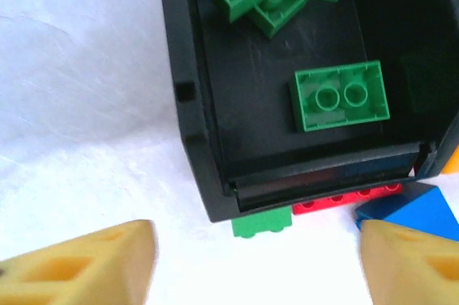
If this photo were turned upside down, which would then appear higher in it: the blue lego at pixel column 422, row 209 or the green brick at pixel column 274, row 11?
the blue lego
Shifting the gripper to the camera's left: is that moving closer to the blue lego at pixel column 422, row 209?
no
Scanning the photo bottom row first and moving up, which gets encountered later, the long red lego at pixel column 371, row 193 or the green brick at pixel column 274, row 11?
the green brick
If I rotate the picture 90 degrees clockwise, is the gripper above or below the blue lego at pixel column 422, row 209?
above
Would moving the gripper left in the camera's view bring it closer to the long red lego at pixel column 371, row 193?
no
If a pointer moved straight across the picture from left to right, would it pass the green brick at pixel column 274, row 11 before the long red lego at pixel column 371, row 193?
yes
